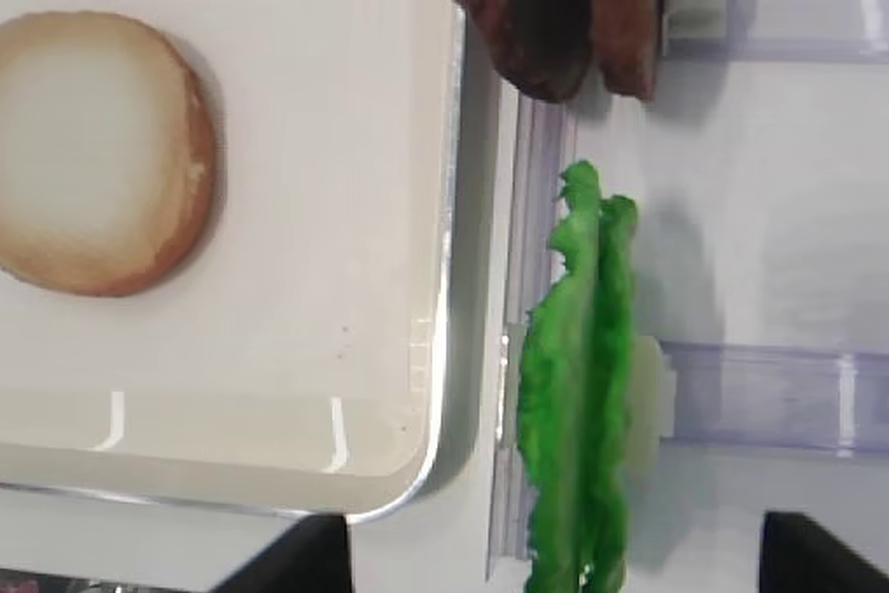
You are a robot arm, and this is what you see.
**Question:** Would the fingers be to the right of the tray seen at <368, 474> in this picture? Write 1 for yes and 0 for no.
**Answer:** 1

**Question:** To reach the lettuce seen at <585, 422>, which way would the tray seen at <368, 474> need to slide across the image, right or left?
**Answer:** right

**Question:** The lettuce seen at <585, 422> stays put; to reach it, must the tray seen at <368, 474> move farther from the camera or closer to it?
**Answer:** closer

